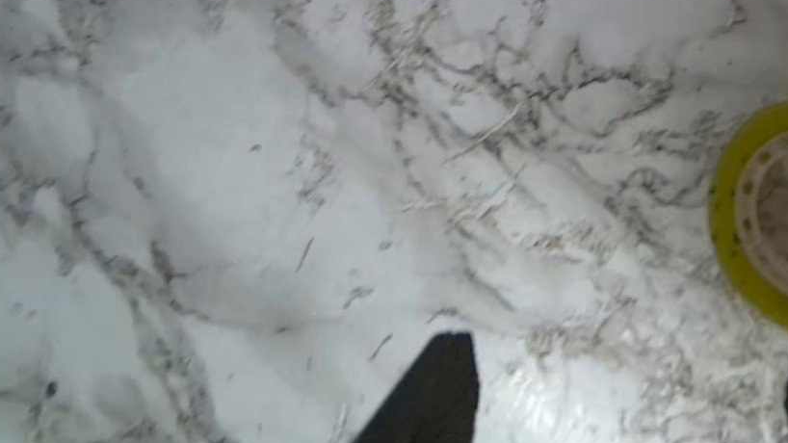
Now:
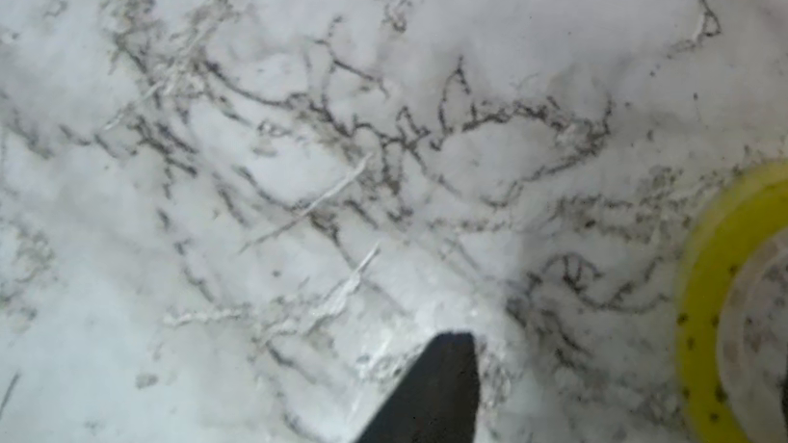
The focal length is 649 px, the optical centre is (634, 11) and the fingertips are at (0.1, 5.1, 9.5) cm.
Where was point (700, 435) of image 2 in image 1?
[734, 294]
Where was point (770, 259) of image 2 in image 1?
[781, 174]
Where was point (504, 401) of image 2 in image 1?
[603, 264]
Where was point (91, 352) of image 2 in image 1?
[353, 227]
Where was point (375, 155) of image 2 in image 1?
[524, 103]
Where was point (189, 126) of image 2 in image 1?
[413, 86]
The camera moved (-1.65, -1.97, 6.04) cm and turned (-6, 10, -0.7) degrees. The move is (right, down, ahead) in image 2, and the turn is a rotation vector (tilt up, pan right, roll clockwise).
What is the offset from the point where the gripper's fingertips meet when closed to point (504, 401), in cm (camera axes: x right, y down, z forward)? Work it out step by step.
Match in image 1: (603, 264)
Lens distortion: small
With the camera's turn undone = (603, 264) rotated by (6, -10, 0.7) degrees = (488, 192)
Parallax in y = 192 - 401 = -209 px
Pixels from centre = 192 - 11 = 181 px
Depth = (focal length * move down - pixels from centre * move ahead) / parallax = (649 * (-1.97) - 181 * 6.04) / (-209) = (-1278.53 - 1093.24) / (-209) = -2371.77 / (-209) = 11.3 cm
Right of the camera: about -2.3 cm
Down from the camera: about 6.3 cm
Offset = (right, down, depth) - fingertips = (-2.3, 6.3, 11.3) - (0.1, 5.1, 9.5) = (-2.4, 1.2, 1.8) cm
Is that point where the fingertips would close? no
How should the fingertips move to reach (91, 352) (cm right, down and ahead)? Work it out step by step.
Match in image 1: (353, 227)
Lens distortion: small
With the camera's turn undone = (353, 227) rotated by (6, -10, 0.7) degrees = (215, 166)
Parallax in y = 166 - 352 = -186 px
Pixels from centre = 166 - 11 = 155 px
Depth = (focal length * move down - pixels from centre * move ahead) / parallax = (649 * (-1.97) - 155 * 6.04) / (-186) = (-1278.53 - 936.2) / (-186) = -2214.73 / (-186) = 11.9 cm
Right of the camera: about -10.0 cm
Down from the camera: about 5.9 cm
Offset = (right, down, depth) - fingertips = (-10.0, 5.9, 11.9) - (0.1, 5.1, 9.5) = (-10.1, 0.8, 2.4) cm
Is that point where the fingertips would close? no
